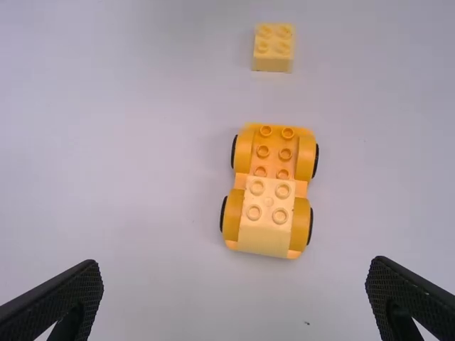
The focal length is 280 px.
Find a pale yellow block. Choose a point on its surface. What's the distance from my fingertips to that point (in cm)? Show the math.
Where the fingertips would meet: at (234, 273), depth ≈ 9.5 cm
Pale yellow block: at (267, 209), depth ≈ 17.1 cm
Ahead = object depth - fingertip depth = 17.1 - 9.5 = 7.6 cm
Right of the fingertips ≈ 2.0 cm
Down from the fingertips ≈ -1.2 cm
Straight-line distance = √(ahead² + right² + down²) = √(7.6² + 2.0² + (-1.2)²) = 7.9 cm
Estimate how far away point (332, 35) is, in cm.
25.3
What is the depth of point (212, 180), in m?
0.22
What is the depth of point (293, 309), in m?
0.19
